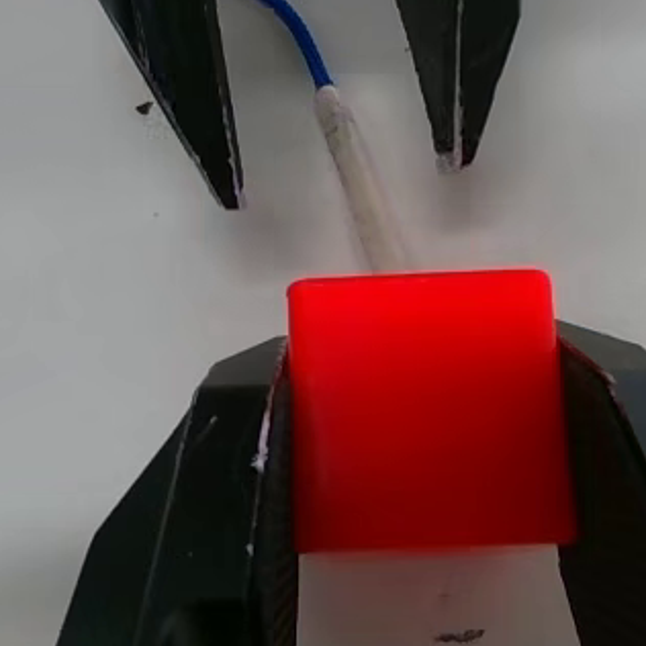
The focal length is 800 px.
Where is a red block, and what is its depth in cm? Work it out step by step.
Location: (424, 375)
Edge pixels: (425, 275), (435, 549)
Apparent size = √((435 - 425)² + (549 - 275)²) = 274 px
Physical size ≈ 2.8 cm
Depth = focal length × physical size / apparent size = 800 × 2.8 / 274 = 8.2 cm
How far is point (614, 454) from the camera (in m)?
0.070
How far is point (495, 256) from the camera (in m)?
0.112
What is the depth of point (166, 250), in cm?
11.2
